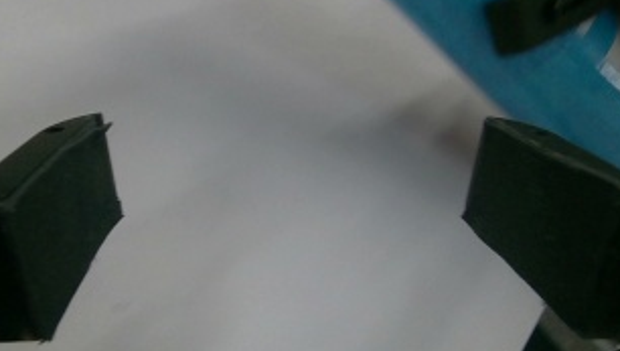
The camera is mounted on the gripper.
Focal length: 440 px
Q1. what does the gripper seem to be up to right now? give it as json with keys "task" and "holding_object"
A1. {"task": "unclear, the open gripper is facing a pale surface", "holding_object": false}

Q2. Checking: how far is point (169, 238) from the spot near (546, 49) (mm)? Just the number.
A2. 171

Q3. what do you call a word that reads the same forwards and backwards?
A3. a palindrome

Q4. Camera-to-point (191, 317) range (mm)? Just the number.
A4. 160

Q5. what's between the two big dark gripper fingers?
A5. a plain whitish surface

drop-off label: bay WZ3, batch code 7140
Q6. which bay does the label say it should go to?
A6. it should go to bay WZ3.

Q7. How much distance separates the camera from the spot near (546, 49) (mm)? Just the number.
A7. 188

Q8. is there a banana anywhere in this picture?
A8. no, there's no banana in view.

